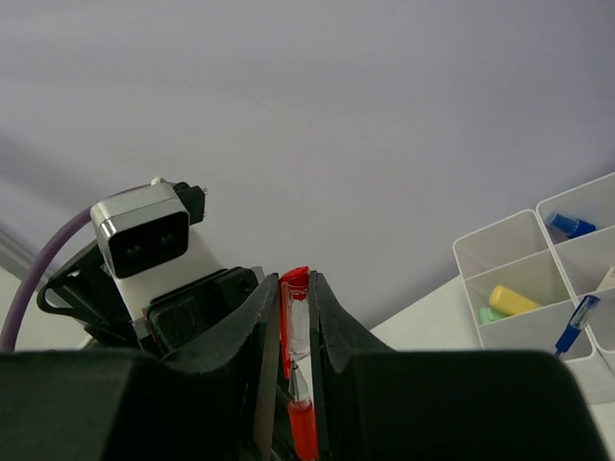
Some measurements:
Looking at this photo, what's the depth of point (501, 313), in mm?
391 mm

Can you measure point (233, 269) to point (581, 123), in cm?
55 cm

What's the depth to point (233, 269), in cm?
22 cm

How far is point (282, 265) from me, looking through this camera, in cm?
64 cm

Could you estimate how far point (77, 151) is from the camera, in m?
0.56 m

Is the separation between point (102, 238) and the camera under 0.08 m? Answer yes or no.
no

